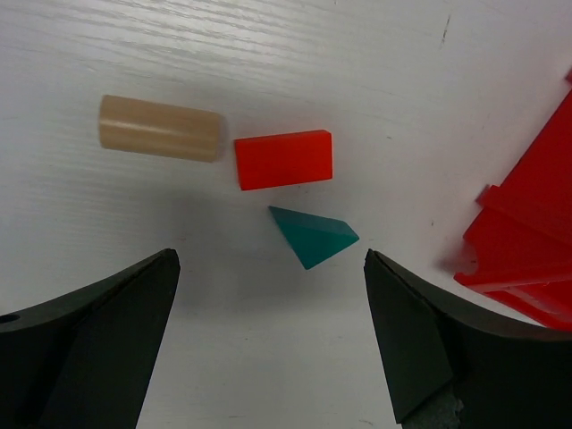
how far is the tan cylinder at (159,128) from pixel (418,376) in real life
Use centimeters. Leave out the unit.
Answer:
13.7
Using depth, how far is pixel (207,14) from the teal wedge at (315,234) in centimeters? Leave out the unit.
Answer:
11.8
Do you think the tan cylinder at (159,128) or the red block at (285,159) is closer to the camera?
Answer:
tan cylinder
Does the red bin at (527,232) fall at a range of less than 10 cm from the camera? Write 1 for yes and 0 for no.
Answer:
0
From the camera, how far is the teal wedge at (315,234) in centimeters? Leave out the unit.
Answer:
18.9
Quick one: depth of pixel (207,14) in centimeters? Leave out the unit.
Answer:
16.0
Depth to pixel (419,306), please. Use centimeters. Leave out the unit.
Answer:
9.3
